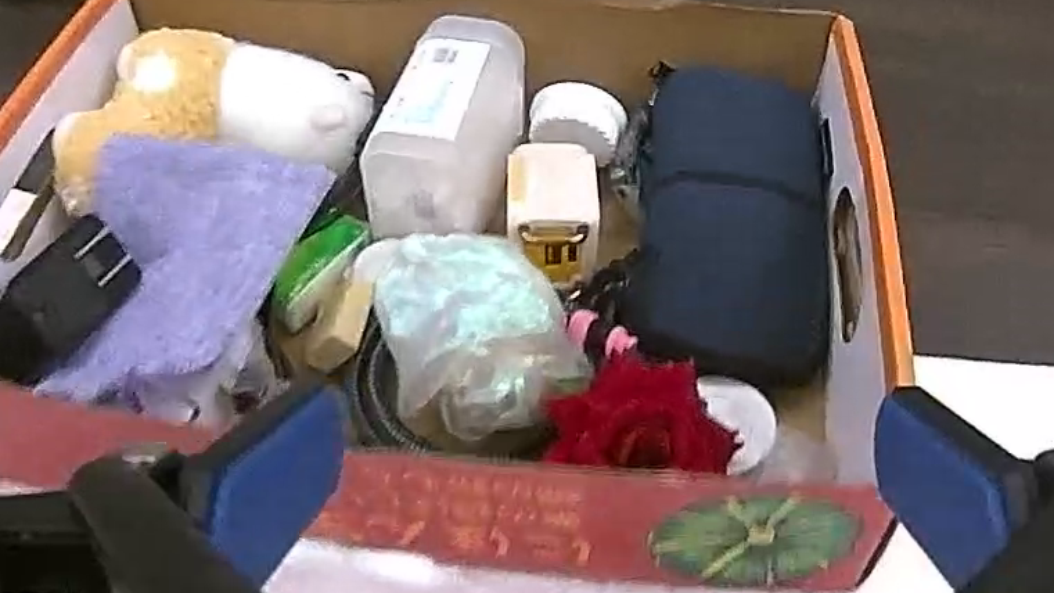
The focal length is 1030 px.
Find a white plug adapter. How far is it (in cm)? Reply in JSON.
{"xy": [556, 218], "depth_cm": 36.4}
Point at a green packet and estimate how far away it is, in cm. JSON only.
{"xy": [320, 266], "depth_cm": 37.0}
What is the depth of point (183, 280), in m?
0.332
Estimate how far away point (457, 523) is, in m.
0.272
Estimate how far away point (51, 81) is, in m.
0.375
